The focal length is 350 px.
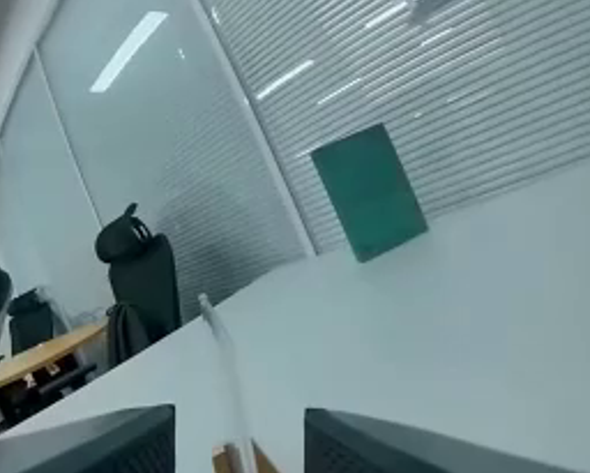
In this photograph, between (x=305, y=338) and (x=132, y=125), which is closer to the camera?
(x=305, y=338)

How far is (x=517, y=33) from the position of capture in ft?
2.194

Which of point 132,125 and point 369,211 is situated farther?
point 132,125

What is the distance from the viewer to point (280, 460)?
0.241 metres

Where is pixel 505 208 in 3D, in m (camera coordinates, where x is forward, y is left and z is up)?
(0.662, -0.427, 0.056)

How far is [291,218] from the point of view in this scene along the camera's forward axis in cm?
107.5

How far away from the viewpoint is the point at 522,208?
2.016ft

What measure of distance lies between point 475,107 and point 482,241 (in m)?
0.396

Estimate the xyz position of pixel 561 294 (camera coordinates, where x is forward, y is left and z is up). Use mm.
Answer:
(301, -260, -54)

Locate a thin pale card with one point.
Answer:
(227, 368)

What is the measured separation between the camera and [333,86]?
90.3 cm

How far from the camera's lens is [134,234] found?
44.03 inches

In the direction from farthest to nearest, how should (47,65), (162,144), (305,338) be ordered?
1. (47,65)
2. (162,144)
3. (305,338)

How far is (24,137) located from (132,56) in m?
1.352

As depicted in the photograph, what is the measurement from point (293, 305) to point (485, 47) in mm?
719

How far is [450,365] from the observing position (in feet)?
0.921

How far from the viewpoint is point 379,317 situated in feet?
1.455
